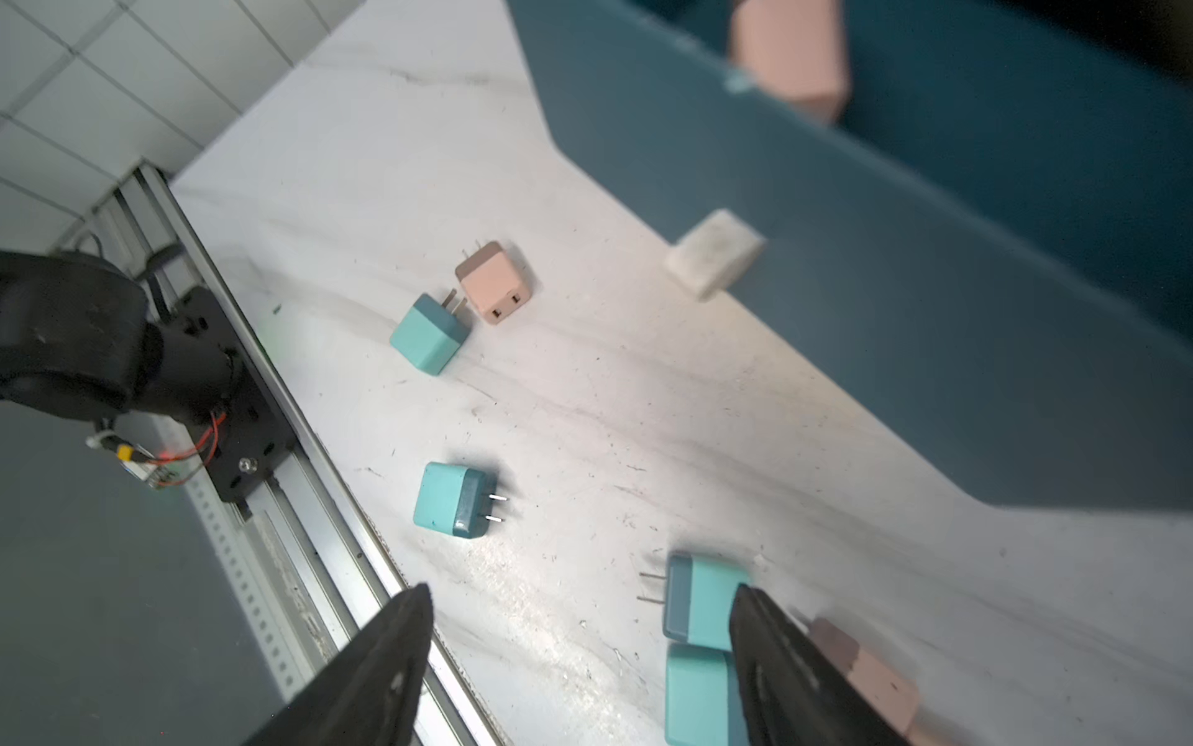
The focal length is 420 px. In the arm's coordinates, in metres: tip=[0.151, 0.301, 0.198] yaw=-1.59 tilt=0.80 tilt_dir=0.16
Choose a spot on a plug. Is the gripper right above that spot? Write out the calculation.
Plug: at (429, 335)
Going straight down, the gripper lands at: (633, 555)
Gap right in the image: about -0.147 m
Gap up in the image: about 0.140 m
Image right, in the arm's axes = (cos(yaw), sin(yaw)) = (cos(-1.59), sin(-1.59)) = (-0.019, -1.000)
Image up, in the arm's axes = (-sin(yaw), cos(yaw)) = (1.000, -0.019)
Move = gap right * image right + gap up * image up = -0.147 * (-0.019, -1.000) + 0.140 * (1.000, -0.019) = (0.143, 0.144) m
Goal = tip + move = (0.151, 0.301) + (0.143, 0.144) = (0.294, 0.445) m
Distance to move = sqrt(0.143^2 + 0.144^2) = 0.203 m
Lined up (within 0.02 m)? 0.203 >= 0.02, so no
